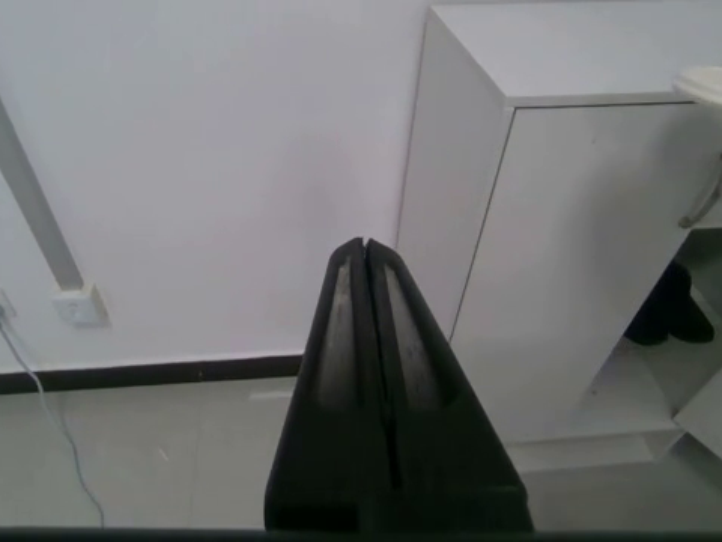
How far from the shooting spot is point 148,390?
1.161 m

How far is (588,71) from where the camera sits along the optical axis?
1.613 ft

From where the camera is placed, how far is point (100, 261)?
89.9cm

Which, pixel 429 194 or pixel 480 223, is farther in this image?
pixel 429 194

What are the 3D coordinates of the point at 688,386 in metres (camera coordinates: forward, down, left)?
(1.003, 0.226, -0.637)

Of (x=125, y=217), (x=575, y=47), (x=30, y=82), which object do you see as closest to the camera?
(x=575, y=47)

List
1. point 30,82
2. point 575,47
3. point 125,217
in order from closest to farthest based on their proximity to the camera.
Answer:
point 575,47
point 30,82
point 125,217

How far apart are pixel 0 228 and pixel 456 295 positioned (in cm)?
78.8

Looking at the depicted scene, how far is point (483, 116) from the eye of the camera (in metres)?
0.514

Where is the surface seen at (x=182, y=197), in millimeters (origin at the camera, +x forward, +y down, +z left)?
(834, -126, 310)

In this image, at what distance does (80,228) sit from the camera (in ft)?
2.766

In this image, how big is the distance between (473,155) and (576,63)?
13.0 centimetres

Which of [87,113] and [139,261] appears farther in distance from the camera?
[139,261]

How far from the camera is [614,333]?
0.748 metres

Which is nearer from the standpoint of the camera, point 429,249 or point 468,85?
point 468,85

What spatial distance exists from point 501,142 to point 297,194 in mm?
453

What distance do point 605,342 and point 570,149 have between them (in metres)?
0.382

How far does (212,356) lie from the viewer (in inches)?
44.71

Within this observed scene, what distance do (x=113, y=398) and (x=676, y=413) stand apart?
123.6 centimetres

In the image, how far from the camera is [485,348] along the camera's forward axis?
71.4 cm

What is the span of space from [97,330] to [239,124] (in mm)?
587

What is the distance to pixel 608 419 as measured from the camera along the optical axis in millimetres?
1035

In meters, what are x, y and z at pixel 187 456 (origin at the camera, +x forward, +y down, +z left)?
(1.064, 0.414, 0.388)
